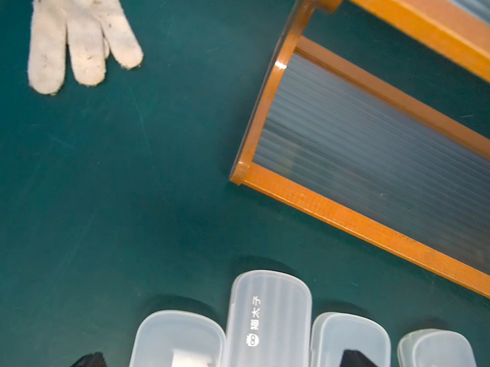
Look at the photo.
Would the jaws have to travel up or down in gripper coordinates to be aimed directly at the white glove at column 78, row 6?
up
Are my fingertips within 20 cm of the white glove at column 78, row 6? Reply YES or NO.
NO
